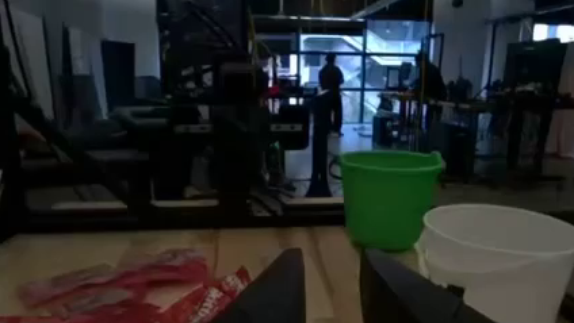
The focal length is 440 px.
Which one is more in the foreground, pixel (400, 43) or pixel (71, 258)? Format: JSON
Answer: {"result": "pixel (71, 258)"}
Looking at this photo, is pixel (263, 266) or pixel (88, 35) farther from where the picture was taken? Format: JSON
Answer: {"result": "pixel (88, 35)"}
If you measured straight from pixel (358, 68) to pixel (263, 266) with a ruler, what would you get, in m? Format: JSON
Answer: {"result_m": 4.66}
what depth is pixel (358, 68) at
(Unit: m) Format: JSON
Answer: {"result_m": 5.02}
Depth of pixel (538, 180) from the viewer, in m? Format: JSON
Answer: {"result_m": 4.44}
In this picture, how far from the camera is pixel (429, 138), in m? Format: JSON
Answer: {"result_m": 4.84}
